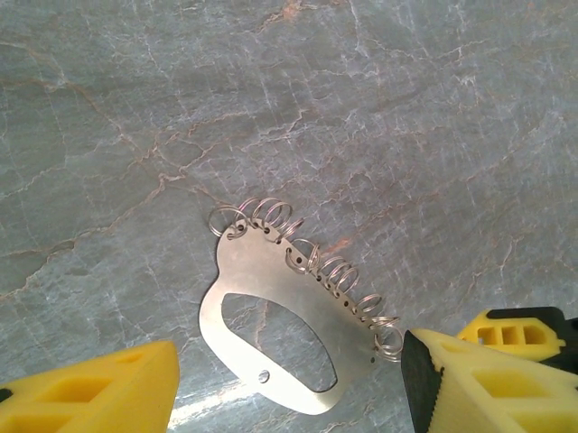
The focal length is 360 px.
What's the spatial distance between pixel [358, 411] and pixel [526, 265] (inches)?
They're about 10.3 in apart.

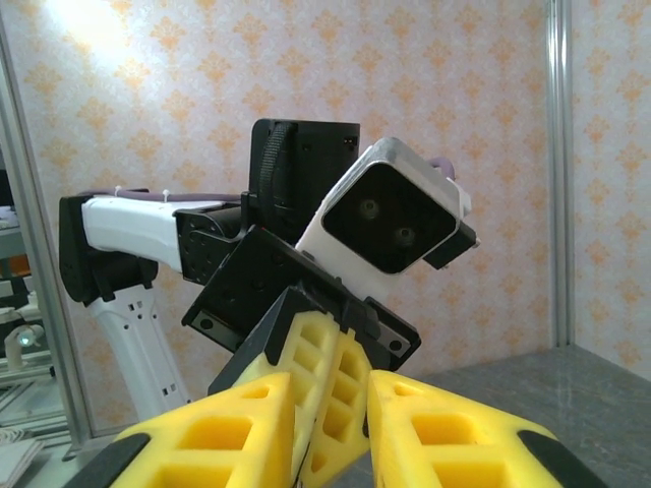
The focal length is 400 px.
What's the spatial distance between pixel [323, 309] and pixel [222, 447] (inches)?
They're about 3.4 in apart.

